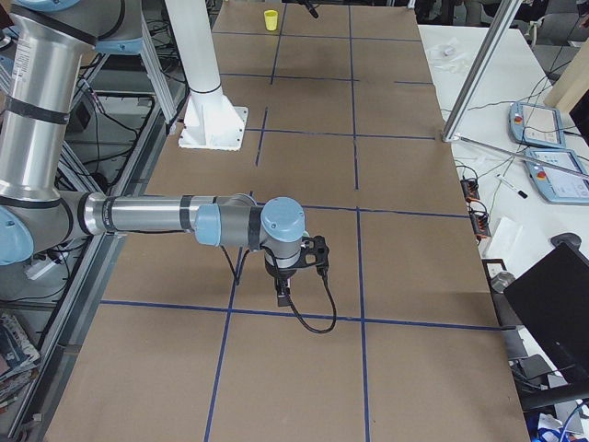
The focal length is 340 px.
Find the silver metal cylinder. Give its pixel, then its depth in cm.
(499, 283), 108.2 cm
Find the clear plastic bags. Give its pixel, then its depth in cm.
(447, 58), 195.4 cm
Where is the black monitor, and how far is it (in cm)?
(552, 296), 82.1 cm
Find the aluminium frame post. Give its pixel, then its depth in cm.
(504, 16), 101.6 cm
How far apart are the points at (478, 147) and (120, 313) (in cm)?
159.8
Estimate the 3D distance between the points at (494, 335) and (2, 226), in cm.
118.0
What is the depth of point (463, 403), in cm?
88.3
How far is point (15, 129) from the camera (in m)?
0.549
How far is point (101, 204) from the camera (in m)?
0.719
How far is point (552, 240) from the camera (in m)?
1.278
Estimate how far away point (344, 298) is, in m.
1.046
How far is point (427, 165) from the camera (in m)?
1.368
